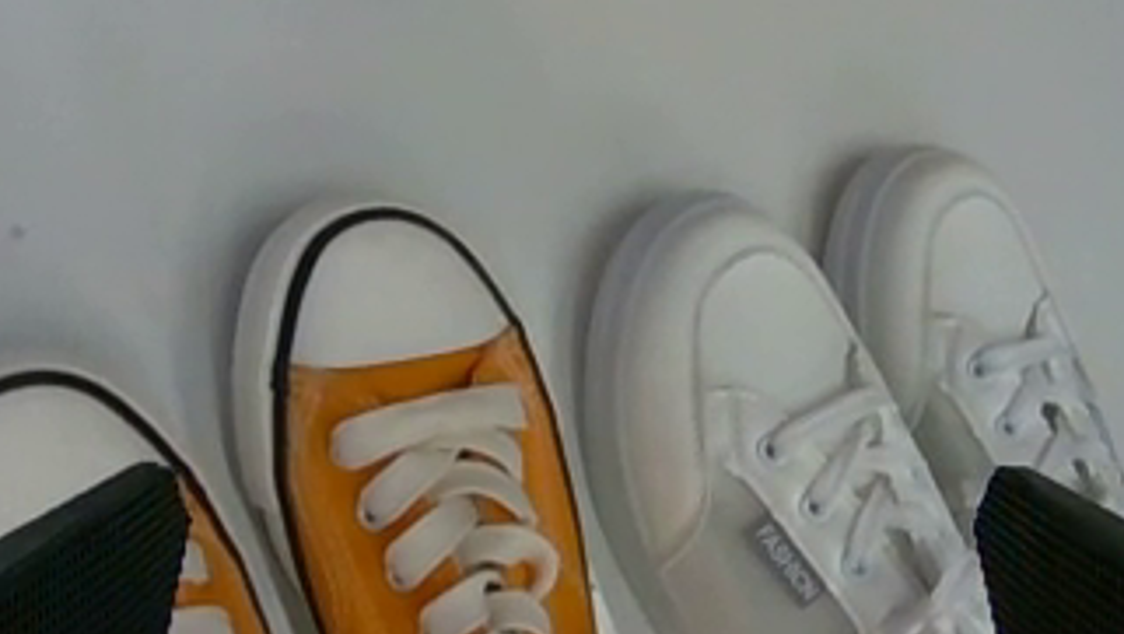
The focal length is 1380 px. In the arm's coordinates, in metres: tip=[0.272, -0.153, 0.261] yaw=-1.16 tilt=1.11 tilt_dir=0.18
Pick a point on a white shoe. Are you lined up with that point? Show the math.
White shoe: at (789, 544)
Going straight down, the gripper lands at: (227, 547)
Offset right in the picture ≈ 0.151 m
Offset up in the picture ≈ 0.001 m
Picture right, in the arm's axes = (cos(yaw), sin(yaw)) = (cos(-1.16), sin(-1.16)) = (0.399, -0.917)
Picture up, in the arm's axes = (-sin(yaw), cos(yaw)) = (0.917, 0.399)
Move = offset right × picture right + offset up × picture up = 0.151 × (0.399, -0.917) + 0.001 × (0.917, 0.399) = (0.061, -0.138) m
Target = tip + move = (0.272, -0.153) + (0.061, -0.138) = (0.333, -0.291) m
Distance to move = √(0.061² + (-0.138)²) = 0.151 m
Lined up (within 0.02 m)? 0.151 ≥ 0.02, so no
